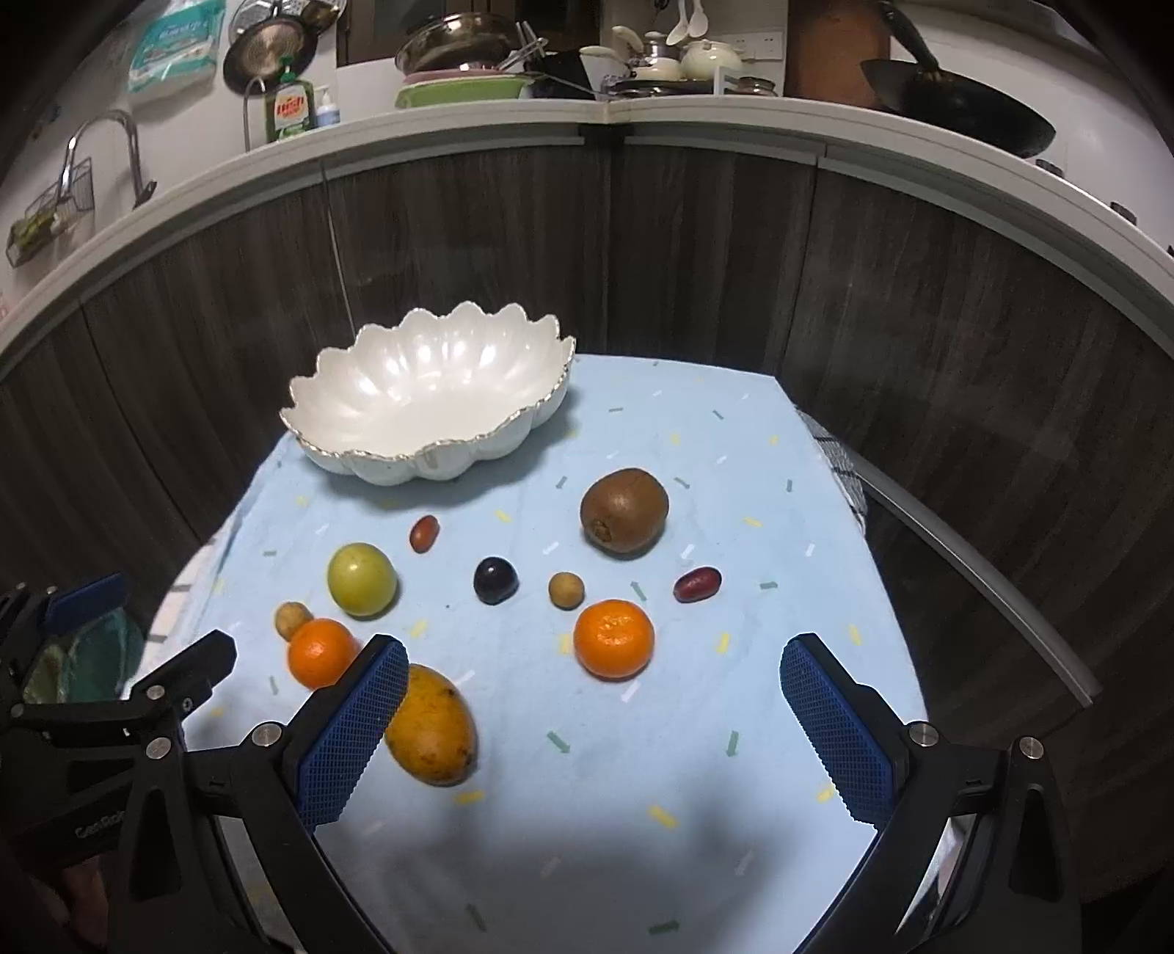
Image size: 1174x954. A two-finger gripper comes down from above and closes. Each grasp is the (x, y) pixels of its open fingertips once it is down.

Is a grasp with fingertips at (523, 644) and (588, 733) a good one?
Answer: No

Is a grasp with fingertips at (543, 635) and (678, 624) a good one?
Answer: Yes

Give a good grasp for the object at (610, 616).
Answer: [[556, 644], [670, 648]]

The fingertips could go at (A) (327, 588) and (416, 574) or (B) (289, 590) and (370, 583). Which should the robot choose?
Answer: A

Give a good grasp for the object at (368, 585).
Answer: [[328, 618], [407, 564]]

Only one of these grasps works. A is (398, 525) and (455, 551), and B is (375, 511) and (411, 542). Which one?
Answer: A

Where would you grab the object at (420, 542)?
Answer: [[405, 533], [447, 542]]

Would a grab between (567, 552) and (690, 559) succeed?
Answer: No

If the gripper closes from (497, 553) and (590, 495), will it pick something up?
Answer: No

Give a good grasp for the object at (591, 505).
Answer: [[567, 517], [682, 522]]

